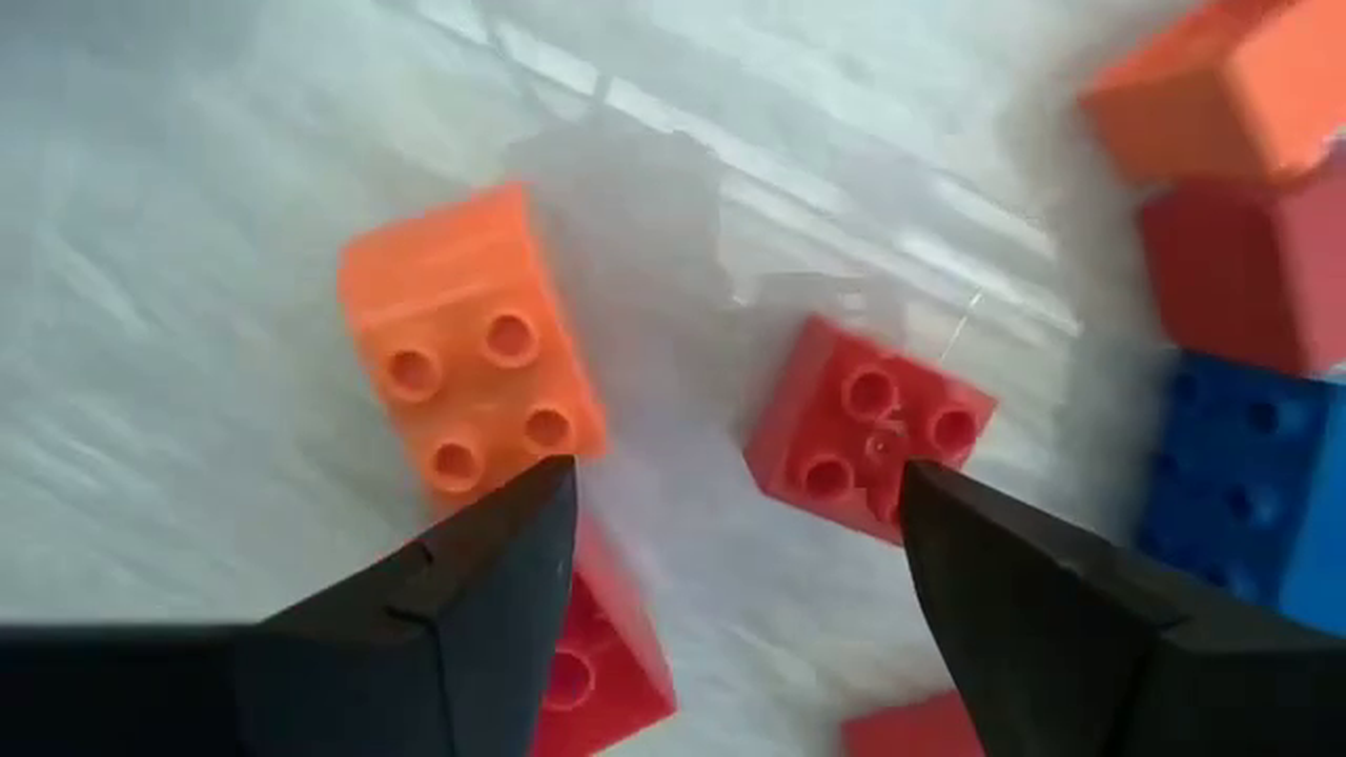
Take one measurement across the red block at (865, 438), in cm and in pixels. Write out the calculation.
Real size ≈ 3.0 cm
Edge pixels: (828, 518), (904, 356)
Size in pixels = √((904 − 828)² + (518 − 356)²) = 179 px
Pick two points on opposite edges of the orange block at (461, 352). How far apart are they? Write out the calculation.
Real size ≈ 3.1 cm
Edge pixels: (376, 383), (562, 317)
Size in pixels = √((562 − 376)² + (383 − 317)²) = 197 px
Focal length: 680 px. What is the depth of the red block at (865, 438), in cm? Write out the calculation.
Distance from the camera = focal length × real size / size in pixels = 680 × 3.0 / 179 = 11.4 cm
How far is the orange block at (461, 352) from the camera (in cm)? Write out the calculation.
Distance from the camera = focal length × real size / size in pixels = 680 × 3.1 / 197 = 10.7 cm
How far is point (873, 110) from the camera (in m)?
0.123
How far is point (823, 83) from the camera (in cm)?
12.2
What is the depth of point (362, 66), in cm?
11.7
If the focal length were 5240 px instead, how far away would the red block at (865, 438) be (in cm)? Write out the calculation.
Distance from the camera = focal length × real size / size in pixels = 5240 × 3.0 / 179 = 87.8 cm
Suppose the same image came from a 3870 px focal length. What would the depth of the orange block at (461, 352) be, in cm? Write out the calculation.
Distance from the camera = focal length × real size / size in pixels = 3870 × 3.1 / 197 = 60.9 cm
